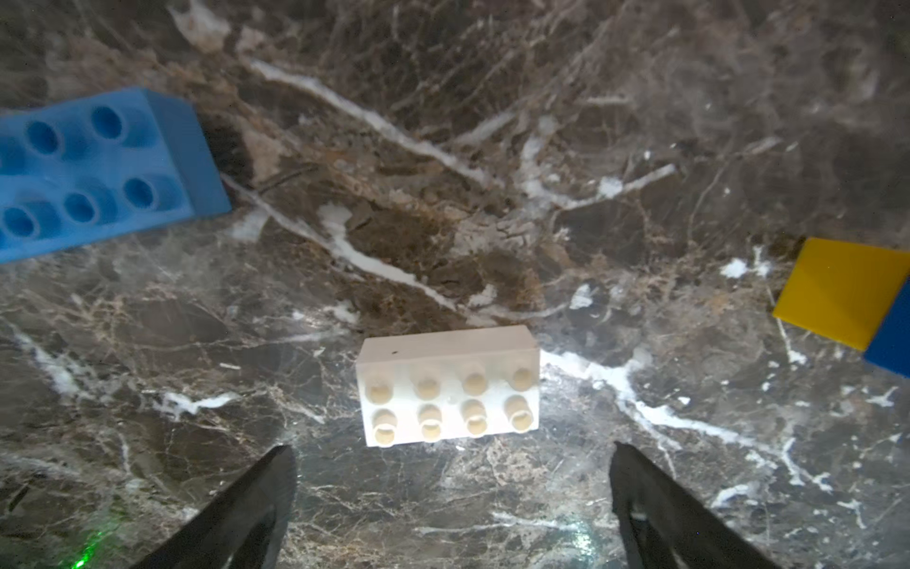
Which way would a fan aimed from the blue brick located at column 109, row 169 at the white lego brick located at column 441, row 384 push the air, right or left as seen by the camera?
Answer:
right
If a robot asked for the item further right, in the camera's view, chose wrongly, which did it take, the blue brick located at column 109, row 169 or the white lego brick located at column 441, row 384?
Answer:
the blue brick
